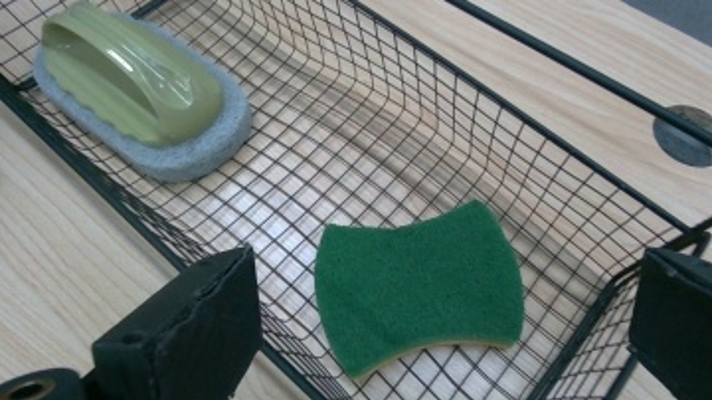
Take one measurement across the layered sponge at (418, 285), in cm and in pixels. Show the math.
True span ≈ 9.8 cm
Edges: (318, 307), (517, 265)
Span in pixels = √((517 - 318)² + (307 - 265)²) = 203 px
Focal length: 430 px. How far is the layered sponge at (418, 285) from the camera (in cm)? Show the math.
Distance = focal length · true span / span in pixels = 430 · 9.8 / 203 = 20.8 cm
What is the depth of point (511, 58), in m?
0.30
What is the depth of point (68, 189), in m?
0.26
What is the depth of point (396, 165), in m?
0.27
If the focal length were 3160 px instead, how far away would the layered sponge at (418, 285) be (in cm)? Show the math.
Distance = focal length · true span / span in pixels = 3160 · 9.8 / 203 = 152.6 cm
